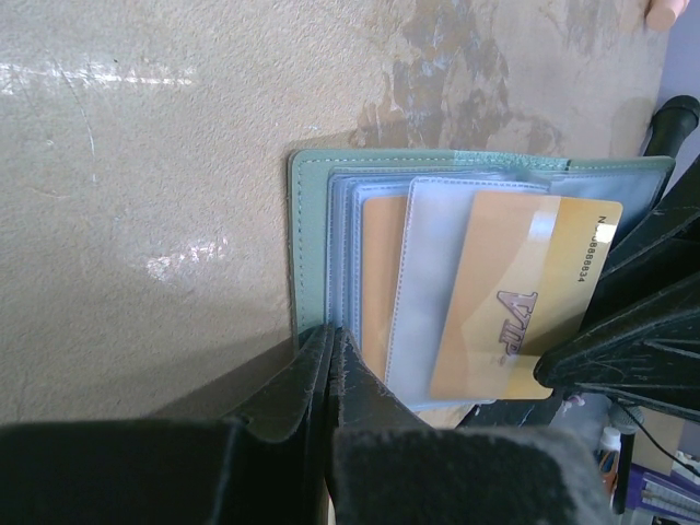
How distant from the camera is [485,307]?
0.155m

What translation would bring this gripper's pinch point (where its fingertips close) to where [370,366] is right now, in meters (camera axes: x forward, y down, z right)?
(0.008, 0.013, 0.013)

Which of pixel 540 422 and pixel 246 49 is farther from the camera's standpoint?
pixel 540 422

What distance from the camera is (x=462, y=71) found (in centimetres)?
18.9

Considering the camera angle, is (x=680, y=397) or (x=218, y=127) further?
(x=680, y=397)

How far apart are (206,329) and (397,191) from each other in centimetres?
7.1

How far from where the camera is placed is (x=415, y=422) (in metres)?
0.075

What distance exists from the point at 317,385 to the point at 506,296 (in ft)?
0.288

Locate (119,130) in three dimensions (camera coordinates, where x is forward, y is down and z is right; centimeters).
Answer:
(9.2, -2.9, -5.2)

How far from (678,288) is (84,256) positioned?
0.172 m

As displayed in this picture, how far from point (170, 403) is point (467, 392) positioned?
0.111 meters

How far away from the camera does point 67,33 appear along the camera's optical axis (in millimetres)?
81

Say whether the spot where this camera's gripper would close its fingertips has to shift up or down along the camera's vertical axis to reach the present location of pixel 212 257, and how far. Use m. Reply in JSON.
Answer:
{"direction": "up", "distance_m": 0.027}

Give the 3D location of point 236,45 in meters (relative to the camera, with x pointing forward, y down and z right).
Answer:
(0.108, -0.056, -0.031)

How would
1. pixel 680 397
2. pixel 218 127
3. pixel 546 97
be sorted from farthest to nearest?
pixel 546 97, pixel 680 397, pixel 218 127

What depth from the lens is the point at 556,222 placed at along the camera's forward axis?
0.142 meters

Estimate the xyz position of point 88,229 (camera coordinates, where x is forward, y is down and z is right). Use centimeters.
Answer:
(9.1, -0.8, -5.8)

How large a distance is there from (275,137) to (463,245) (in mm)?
71

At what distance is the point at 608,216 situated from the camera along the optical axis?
14.2 centimetres

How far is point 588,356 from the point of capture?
5.57 inches

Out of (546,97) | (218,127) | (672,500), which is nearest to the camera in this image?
(218,127)

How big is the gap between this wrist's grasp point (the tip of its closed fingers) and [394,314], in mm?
23

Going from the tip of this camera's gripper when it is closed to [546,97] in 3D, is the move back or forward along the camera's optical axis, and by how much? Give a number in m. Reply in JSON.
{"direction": "forward", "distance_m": 0.121}

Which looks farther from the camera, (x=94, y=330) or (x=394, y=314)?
(x=394, y=314)

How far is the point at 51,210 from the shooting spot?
85mm

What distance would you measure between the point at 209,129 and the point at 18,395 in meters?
0.072

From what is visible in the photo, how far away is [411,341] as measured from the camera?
0.519ft
